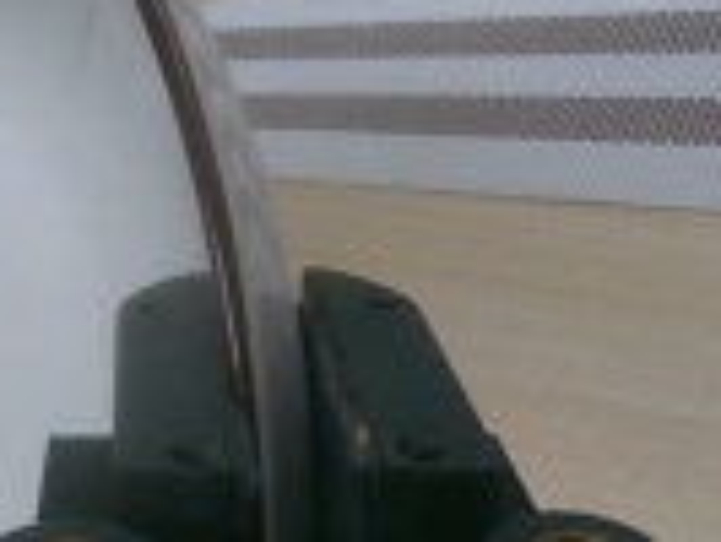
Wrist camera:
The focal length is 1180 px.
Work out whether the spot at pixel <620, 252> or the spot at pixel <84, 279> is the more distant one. the spot at pixel <620, 252>
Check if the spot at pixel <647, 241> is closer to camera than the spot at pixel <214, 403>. no
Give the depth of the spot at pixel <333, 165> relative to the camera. 11 inches
